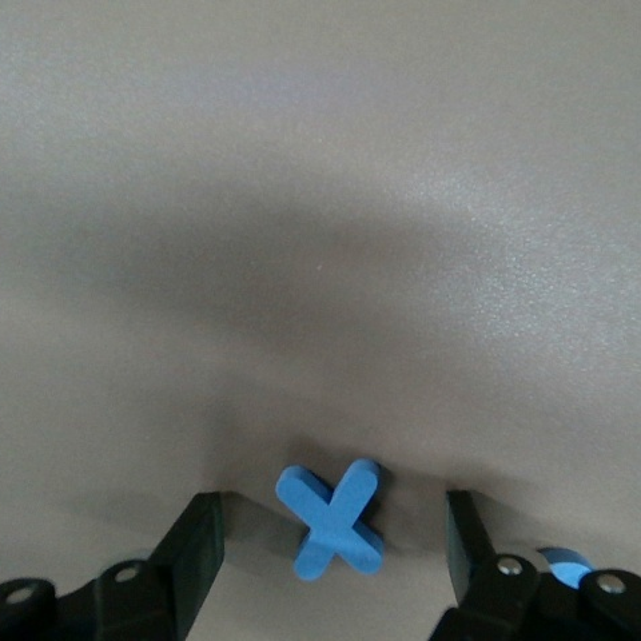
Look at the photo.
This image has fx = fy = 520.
distance gripper fingertips→the blue X-shaped letter? (Unit: m)

0.021 m.

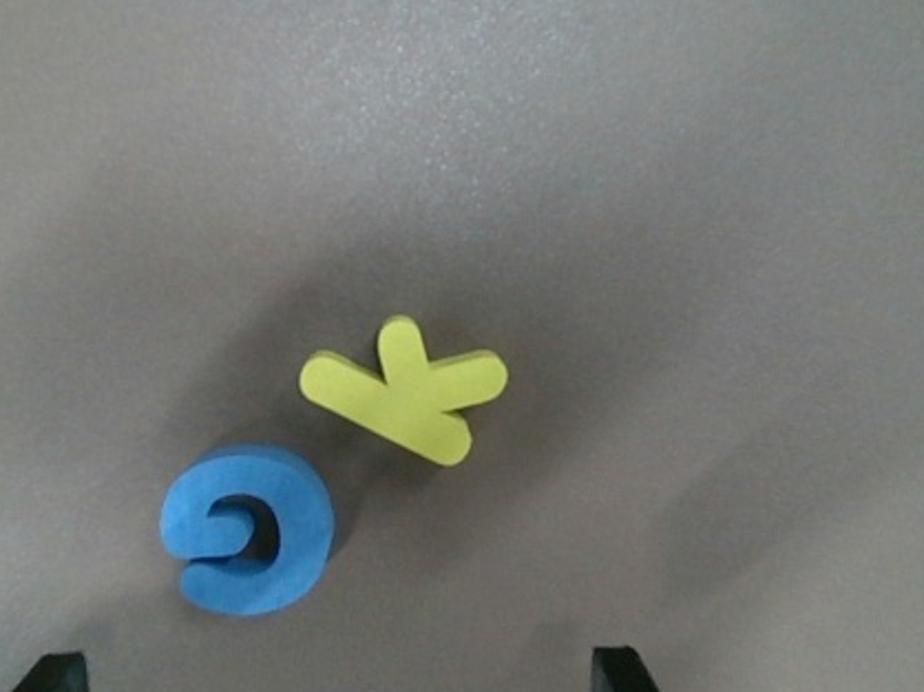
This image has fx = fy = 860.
distance gripper fingertips→the blue letter? (Unit: m)

0.038 m.

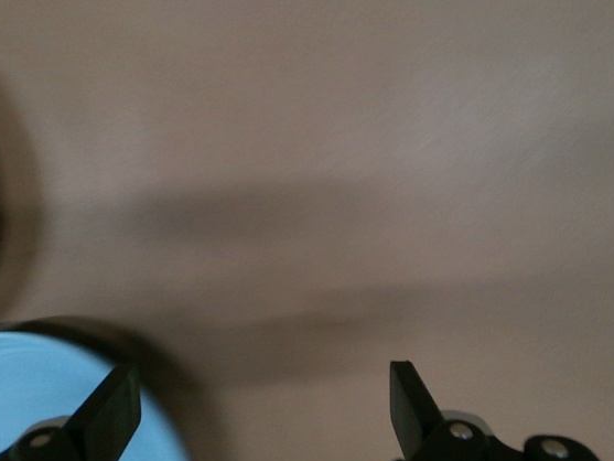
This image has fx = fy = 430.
distance gripper fingertips→the round matte blue plate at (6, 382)? (Unit: m)

0.183 m.

